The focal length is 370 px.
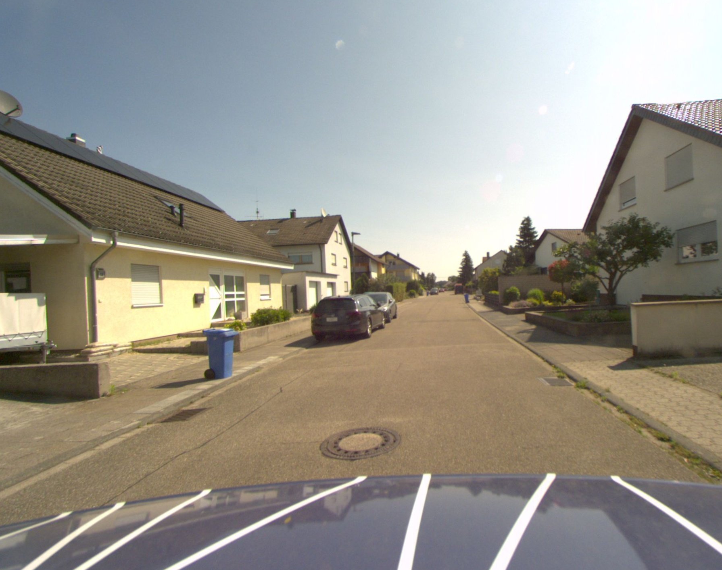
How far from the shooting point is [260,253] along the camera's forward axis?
63.5 ft

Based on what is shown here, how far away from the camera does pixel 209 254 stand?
47.9 ft

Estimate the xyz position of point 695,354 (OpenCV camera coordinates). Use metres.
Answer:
(6.20, 1.30, 5.74)

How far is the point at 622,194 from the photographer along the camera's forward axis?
595 inches

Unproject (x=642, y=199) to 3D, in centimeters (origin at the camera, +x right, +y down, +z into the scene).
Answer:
(1170, -356, 1341)

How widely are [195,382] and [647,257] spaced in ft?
41.5

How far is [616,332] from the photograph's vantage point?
28.2 feet

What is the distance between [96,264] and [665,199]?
1806 centimetres

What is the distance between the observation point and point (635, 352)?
19.7ft

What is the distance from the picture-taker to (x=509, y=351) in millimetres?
8752

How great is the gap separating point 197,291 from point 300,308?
989 centimetres

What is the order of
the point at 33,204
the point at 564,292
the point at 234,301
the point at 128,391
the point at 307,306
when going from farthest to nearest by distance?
1. the point at 307,306
2. the point at 564,292
3. the point at 234,301
4. the point at 33,204
5. the point at 128,391

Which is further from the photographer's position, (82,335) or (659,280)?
(659,280)

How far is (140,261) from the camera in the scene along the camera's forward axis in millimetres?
12415

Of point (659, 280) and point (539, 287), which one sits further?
point (539, 287)

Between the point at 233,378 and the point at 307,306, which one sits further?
the point at 307,306

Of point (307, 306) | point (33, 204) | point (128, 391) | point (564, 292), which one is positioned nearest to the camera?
point (128, 391)

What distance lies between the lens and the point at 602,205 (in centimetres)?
1656

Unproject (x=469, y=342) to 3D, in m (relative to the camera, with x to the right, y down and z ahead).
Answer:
(3.35, 1.76, 10.65)

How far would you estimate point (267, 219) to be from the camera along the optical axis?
44351 millimetres

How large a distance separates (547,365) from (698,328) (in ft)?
9.15

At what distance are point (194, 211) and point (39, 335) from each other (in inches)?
396

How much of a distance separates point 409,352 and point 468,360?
1.80 m
